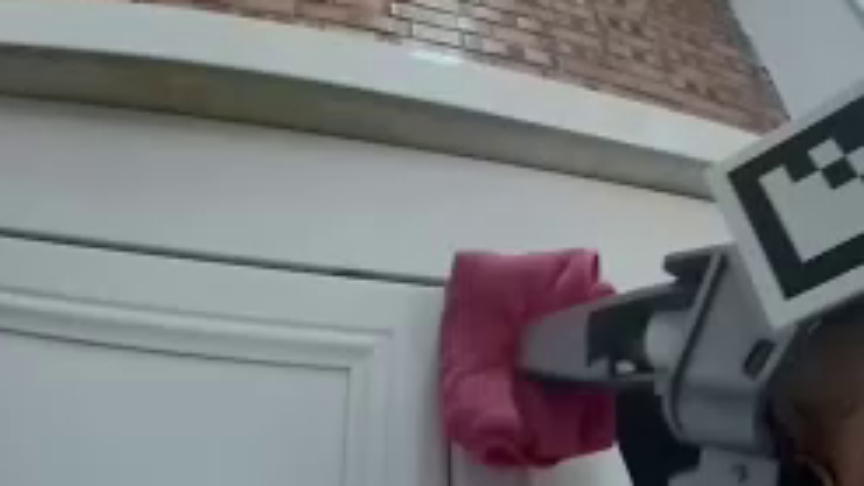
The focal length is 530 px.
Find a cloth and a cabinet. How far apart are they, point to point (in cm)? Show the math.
Cloth: pixel (501, 351), depth ≈ 24.2 cm
Cabinet: pixel (103, 421), depth ≈ 20.4 cm
Difference in the image plane ≈ 18.4 cm
Depth difference = 24.2 - 20.4 = 3.8 cm
Straight-line distance = √(difference in the image plane² + depth difference²) = √(18.4² + 3.8²) = 18.8 cm
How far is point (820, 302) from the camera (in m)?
0.122
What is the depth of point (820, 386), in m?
0.136
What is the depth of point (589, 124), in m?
0.337
